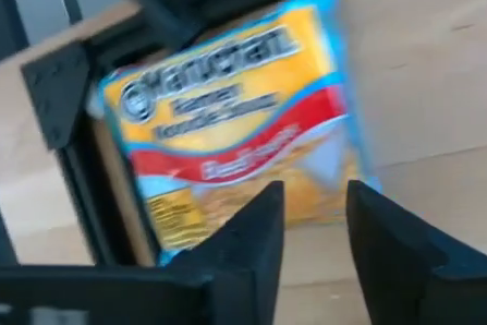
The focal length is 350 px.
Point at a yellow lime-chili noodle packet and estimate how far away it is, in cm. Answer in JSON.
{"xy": [230, 116], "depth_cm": 16.8}
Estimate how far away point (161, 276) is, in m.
0.035
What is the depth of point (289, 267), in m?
0.210
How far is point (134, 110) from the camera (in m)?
0.180
